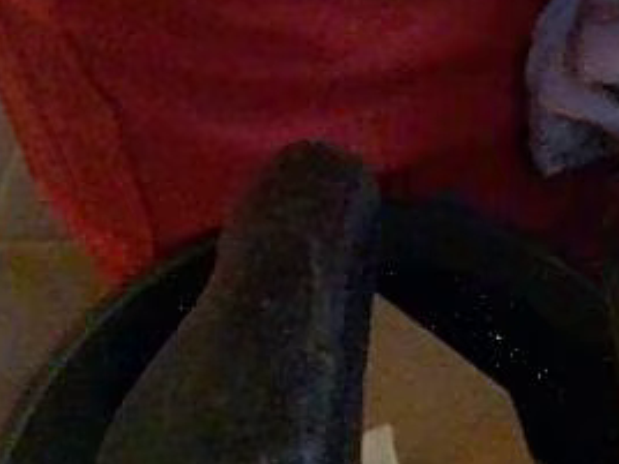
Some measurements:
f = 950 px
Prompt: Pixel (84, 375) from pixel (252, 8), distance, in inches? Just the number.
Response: 7.5

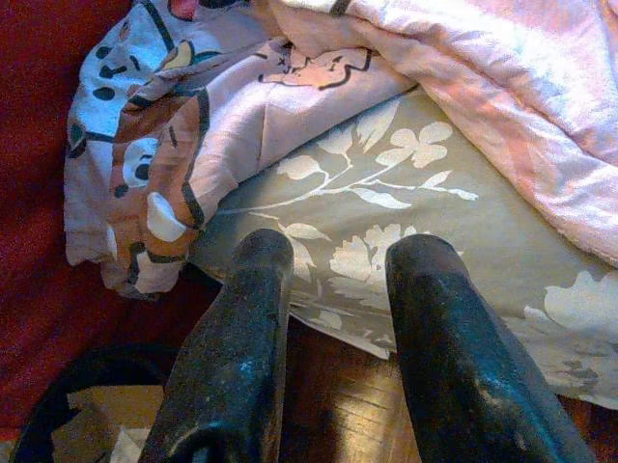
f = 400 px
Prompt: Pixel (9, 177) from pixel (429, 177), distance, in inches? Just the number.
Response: 16.7

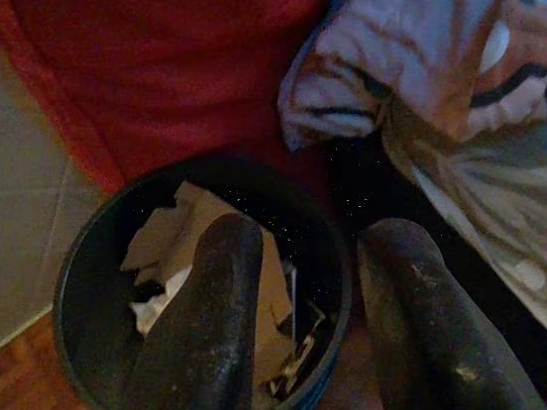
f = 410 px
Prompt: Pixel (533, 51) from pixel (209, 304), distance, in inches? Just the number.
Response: 12.1

